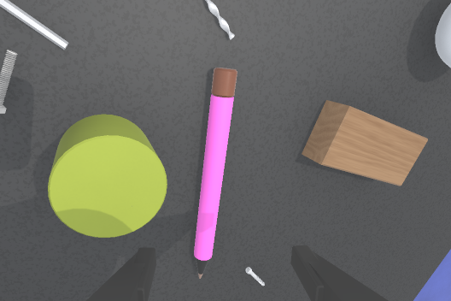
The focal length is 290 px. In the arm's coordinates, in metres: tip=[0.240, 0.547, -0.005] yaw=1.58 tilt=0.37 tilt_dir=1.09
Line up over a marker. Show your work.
Marker: pixel (213, 162)
Where the gripper would land: (181, 187)
Error right in the picture ~ 0.017 m
Error up in the picture ~ 0.019 m
Picture right, in the arm's axes = (cos(yaw), sin(yaw)) = (cos(1.58), sin(1.58)) = (-0.009, 1.000)
Picture up, in the arm's axes = (-sin(yaw), cos(yaw)) = (-1.000, -0.009)
Move = error right * picture right + error up * picture up = 0.017 * (-0.009, 1.000) + 0.019 * (-1.000, -0.009) = (-0.019, 0.017) m
Goal = tip + move = (0.240, 0.547) + (-0.019, 0.017) = (0.221, 0.564) m
Distance to move = sqrt((-0.019)**2 + 0.017**2) = 0.025 m
Lined up before moving (within 0.02 m)? 0.025 >= 0.02, so no
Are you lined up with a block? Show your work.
Block: pixel (363, 144)
Where the gripper would land: (181, 187)
Error right in the picture ~ 0.115 m
Error up in the picture ~ 0.021 m
Picture right, in the arm's axes = (cos(yaw), sin(yaw)) = (cos(1.58), sin(1.58)) = (-0.009, 1.000)
Picture up, in the arm's axes = (-sin(yaw), cos(yaw)) = (-1.000, -0.009)
Move = error right * picture right + error up * picture up = 0.115 * (-0.009, 1.000) + 0.021 * (-1.000, -0.009) = (-0.022, 0.115) m
Goal = tip + move = (0.240, 0.547) + (-0.022, 0.115) = (0.218, 0.662) m
Distance to move = sqrt((-0.022)**2 + 0.115**2) = 0.117 m
Lined up (within 0.02 m)? 0.117 >= 0.02, so no
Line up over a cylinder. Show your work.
Cylinder: pixel (106, 178)
Where the gripper would land: (181, 187)
Error right in the picture ~ -0.041 m
Error up in the picture ~ 0.031 m
Picture right, in the arm's axes = (cos(yaw), sin(yaw)) = (cos(1.58), sin(1.58)) = (-0.009, 1.000)
Picture up, in the arm's axes = (-sin(yaw), cos(yaw)) = (-1.000, -0.009)
Move = error right * picture right + error up * picture up = -0.041 * (-0.009, 1.000) + 0.031 * (-1.000, -0.009) = (-0.031, -0.041) m
Goal = tip + move = (0.240, 0.547) + (-0.031, -0.041) = (0.209, 0.506) m
Distance to move = sqrt((-0.031)**2 + (-0.041)**2) = 0.051 m
Lined up before moving (within 0.02 m)? 0.051 >= 0.02, so no
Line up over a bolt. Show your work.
Bolt: pixel (2, 84)
Where the gripper would land: (181, 187)
Error right in the picture ~ -0.076 m
Error up in the picture ~ 0.066 m
Picture right, in the arm's axes = (cos(yaw), sin(yaw)) = (cos(1.58), sin(1.58)) = (-0.009, 1.000)
Picture up, in the arm's axes = (-sin(yaw), cos(yaw)) = (-1.000, -0.009)
Move = error right * picture right + error up * picture up = -0.076 * (-0.009, 1.000) + 0.066 * (-1.000, -0.009) = (-0.065, -0.077) m
Goal = tip + move = (0.240, 0.547) + (-0.065, -0.077) = (0.175, 0.470) m
Distance to move = sqrt((-0.065)**2 + (-0.077)**2) = 0.101 m
Lined up before moving (within 0.02 m)? 0.101 >= 0.02, so no
